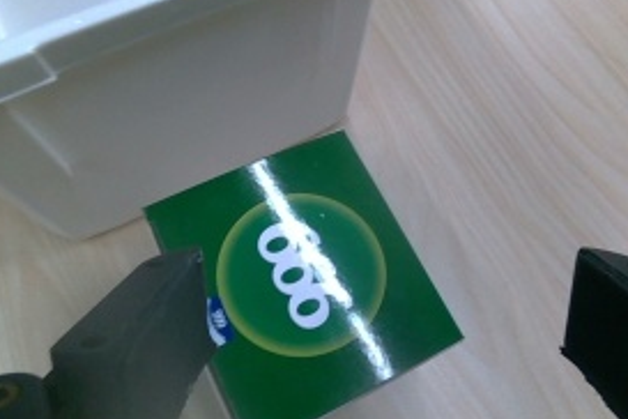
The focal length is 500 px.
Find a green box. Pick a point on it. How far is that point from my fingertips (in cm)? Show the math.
Where the fingertips would meet: pixel (383, 272), depth ≈ 11.2 cm
Green box: pixel (330, 314), depth ≈ 15.6 cm
Forward = object depth - fingertip depth = 15.6 - 11.2 = 4.4 cm
Right of the fingertips ≈ -1.3 cm
Down from the fingertips ≈ 1.5 cm
Total distance = √(forward² + right² + down²) = √(4.4² + (-1.3)² + 1.5²) = 4.8 cm
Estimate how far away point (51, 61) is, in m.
0.127
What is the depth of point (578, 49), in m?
0.297
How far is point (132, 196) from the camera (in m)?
0.214
